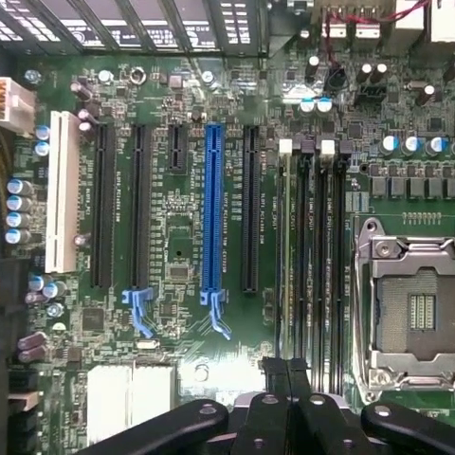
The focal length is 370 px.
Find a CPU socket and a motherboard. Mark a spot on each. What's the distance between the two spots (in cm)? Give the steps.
CPU socket: pixel (425, 327), depth ≈ 20.4 cm
Motherboard: pixel (221, 213), depth ≈ 20.6 cm
Gap in the image plane ≈ 12.8 cm
Depth gap = 20.6 − 20.4 = 0.2 cm
Distance = √(gap in the image plane² + depth gap²) = √(12.8² + 0.2²) = 12.8 cm
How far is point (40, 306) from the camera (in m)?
0.207
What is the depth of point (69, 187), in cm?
20.1
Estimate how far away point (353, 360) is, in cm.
20.5
